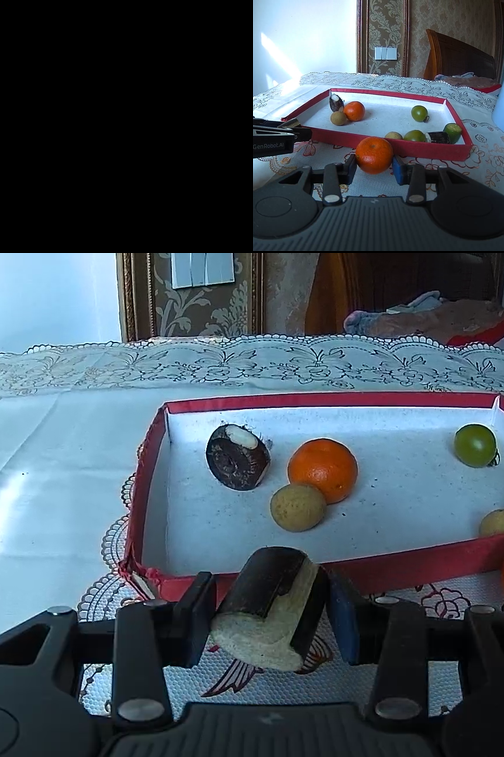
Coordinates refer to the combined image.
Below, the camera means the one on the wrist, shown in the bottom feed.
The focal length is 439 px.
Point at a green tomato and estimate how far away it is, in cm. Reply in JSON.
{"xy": [475, 444], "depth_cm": 31.0}
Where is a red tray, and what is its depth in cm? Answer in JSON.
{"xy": [393, 576], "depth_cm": 20.1}
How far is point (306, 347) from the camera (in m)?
0.594
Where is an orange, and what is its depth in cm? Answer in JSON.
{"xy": [323, 469], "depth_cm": 26.4}
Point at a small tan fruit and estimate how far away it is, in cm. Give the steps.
Pixel: (297, 507)
Edge pixels: (272, 520), (322, 495)
Size in pixels = √((322 − 272)² + (520 − 495)²) = 56 px
True size ≈ 3.1 cm
Depth = focal length × true size / size in pixels = 439 × 3.1 / 56 = 24.3 cm
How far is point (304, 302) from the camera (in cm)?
127.8
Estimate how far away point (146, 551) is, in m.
0.209
